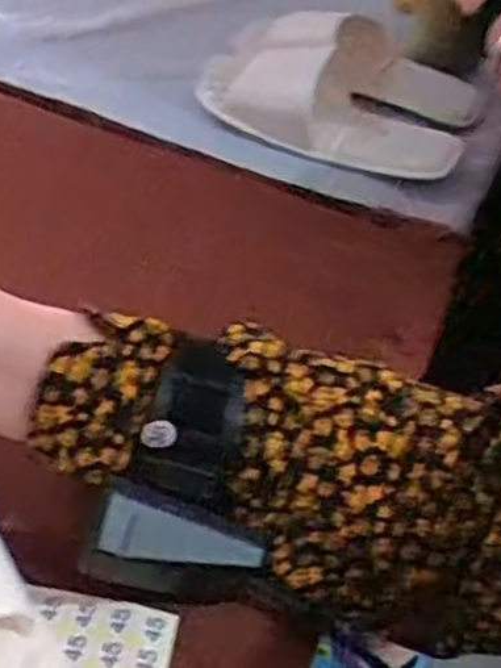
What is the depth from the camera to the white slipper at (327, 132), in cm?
76.3
